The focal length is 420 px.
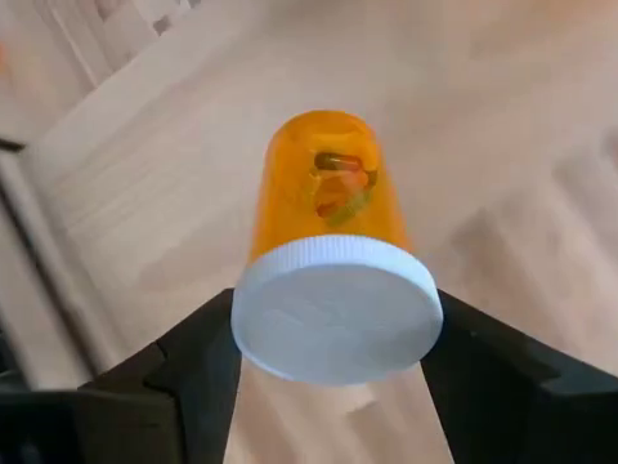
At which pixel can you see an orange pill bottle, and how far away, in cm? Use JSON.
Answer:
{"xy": [330, 193], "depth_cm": 9.7}

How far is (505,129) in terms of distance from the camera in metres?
0.22

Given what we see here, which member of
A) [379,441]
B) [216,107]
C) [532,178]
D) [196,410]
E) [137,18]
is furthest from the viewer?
[137,18]

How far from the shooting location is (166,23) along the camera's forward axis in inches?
16.12

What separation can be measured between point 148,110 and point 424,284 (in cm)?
22.6

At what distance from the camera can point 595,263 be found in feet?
0.81

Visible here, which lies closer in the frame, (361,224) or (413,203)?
(361,224)

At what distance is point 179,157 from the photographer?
0.25 m

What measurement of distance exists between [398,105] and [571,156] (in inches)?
3.49

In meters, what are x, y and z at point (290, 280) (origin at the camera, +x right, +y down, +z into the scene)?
(-0.004, 0.009, 0.079)

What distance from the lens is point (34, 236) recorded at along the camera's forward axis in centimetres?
24.4

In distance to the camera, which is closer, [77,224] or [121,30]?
[77,224]

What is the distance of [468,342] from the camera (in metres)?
0.08

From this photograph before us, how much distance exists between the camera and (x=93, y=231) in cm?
25.7

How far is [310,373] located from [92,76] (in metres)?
0.44

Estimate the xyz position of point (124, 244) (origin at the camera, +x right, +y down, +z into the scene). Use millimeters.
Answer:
(-115, 8, 254)

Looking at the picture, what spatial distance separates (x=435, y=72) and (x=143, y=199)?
0.18 m

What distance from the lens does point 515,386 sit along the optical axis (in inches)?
2.53
